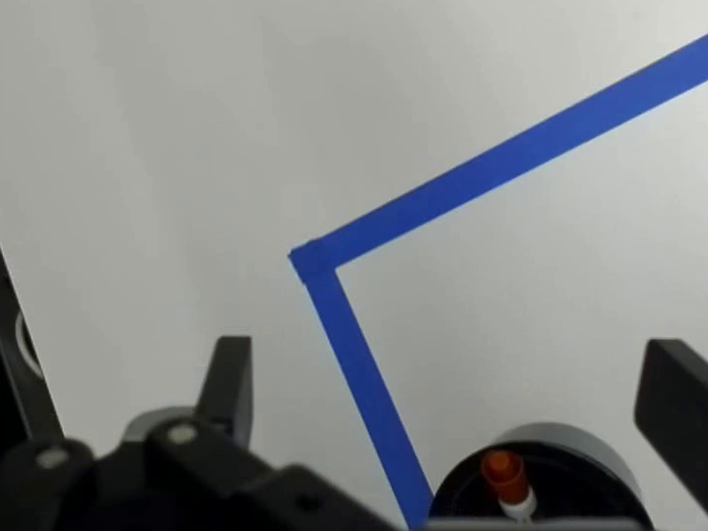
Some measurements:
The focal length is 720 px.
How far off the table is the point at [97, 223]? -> 0.0 cm.
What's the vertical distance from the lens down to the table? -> 44.8 cm.
